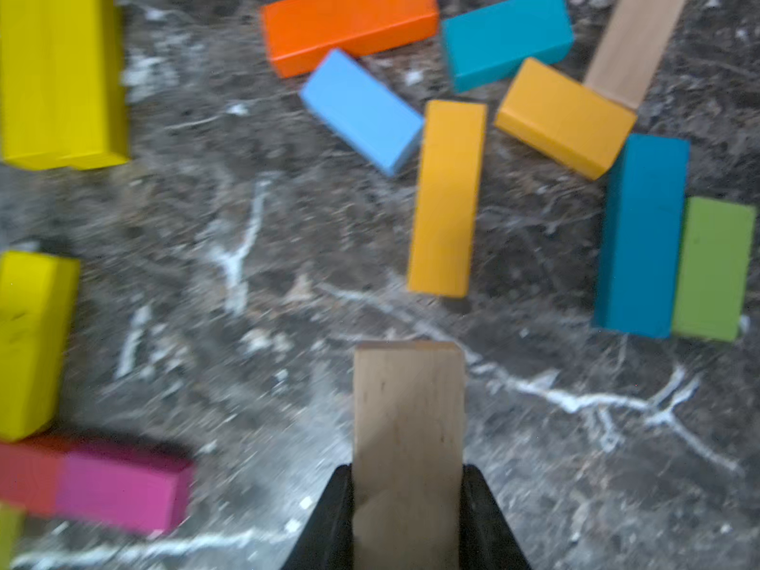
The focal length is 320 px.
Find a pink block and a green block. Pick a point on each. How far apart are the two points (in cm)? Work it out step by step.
Pink block: pixel (125, 488), depth ~ 16.2 cm
Green block: pixel (716, 223), depth ~ 15.3 cm
Offset in the image plane ~ 31.3 cm
Depth offset = 16.2 - 15.3 = 0.9 cm
Straight-line distance = sqrt(offset in the image plane**2 + depth offset**2) = sqrt(31.3**2 + 0.9**2) = 31.3 cm
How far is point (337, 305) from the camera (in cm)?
17.5
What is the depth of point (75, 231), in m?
0.18
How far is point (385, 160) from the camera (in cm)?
16.3
